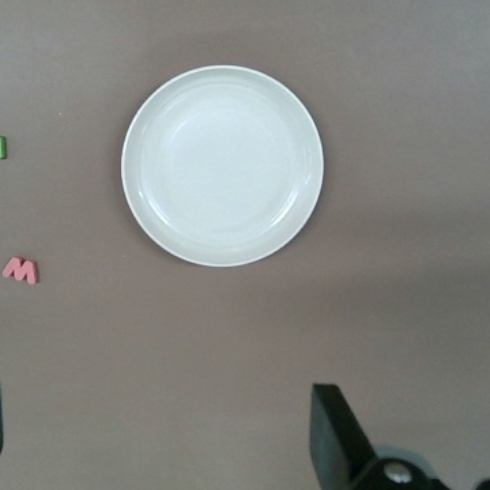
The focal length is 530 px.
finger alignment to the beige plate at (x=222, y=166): right by 4 cm, up by 5 cm
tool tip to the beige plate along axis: 38 cm
